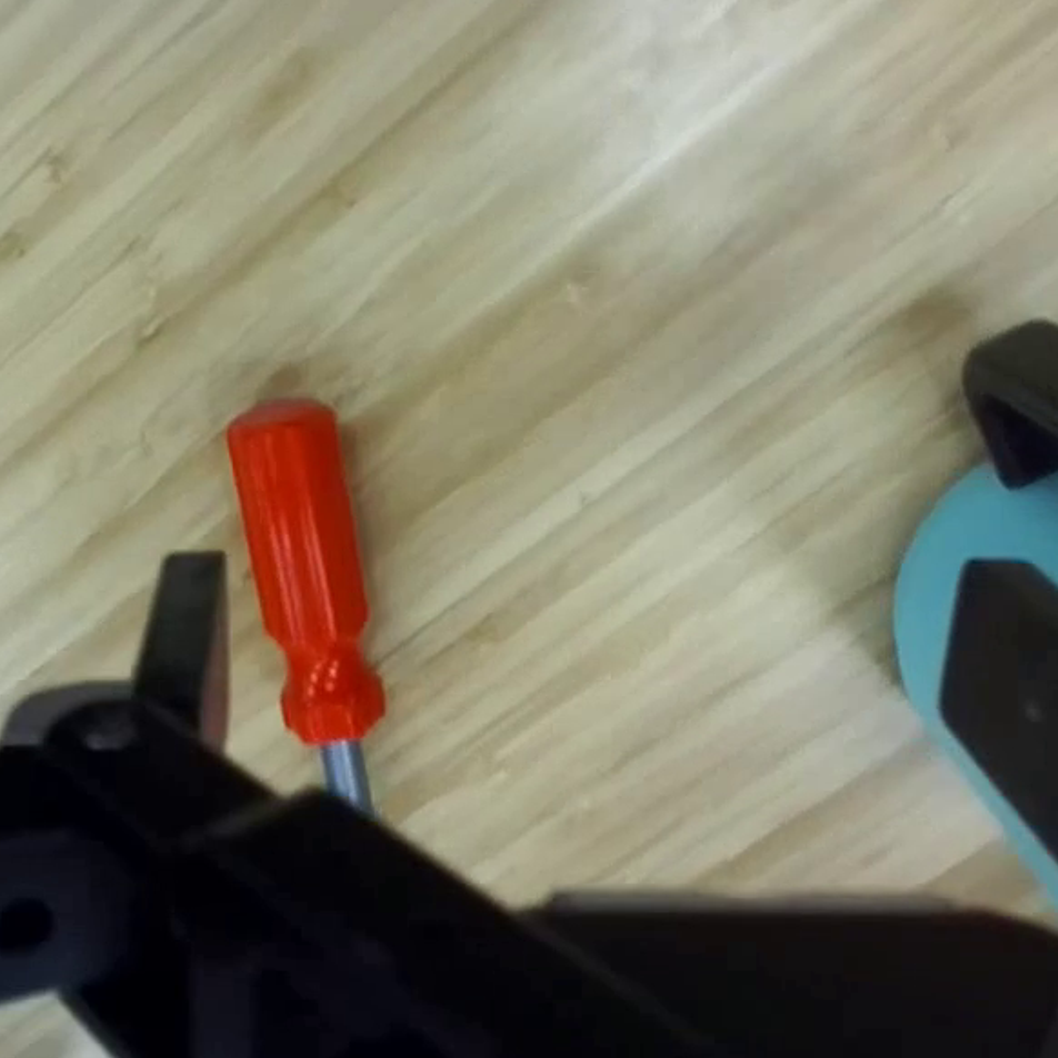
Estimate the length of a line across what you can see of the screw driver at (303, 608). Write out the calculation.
True span ≈ 2.6 cm
Opposite edges: (262, 616), (368, 598)
Span in the image = √((368 − 262)² + (616 − 598)²) = 108 px
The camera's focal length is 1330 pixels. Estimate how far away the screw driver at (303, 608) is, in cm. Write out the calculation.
Depth = focal length × true span ÷ span in the image = 1330 × 2.6 ÷ 108 = 32.0 cm
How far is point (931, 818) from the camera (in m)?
0.36
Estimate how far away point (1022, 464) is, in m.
0.29
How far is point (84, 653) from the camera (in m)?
0.35
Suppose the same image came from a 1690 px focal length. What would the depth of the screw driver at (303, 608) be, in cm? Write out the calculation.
Depth = focal length × true span ÷ span in the image = 1690 × 2.6 ÷ 108 = 40.7 cm
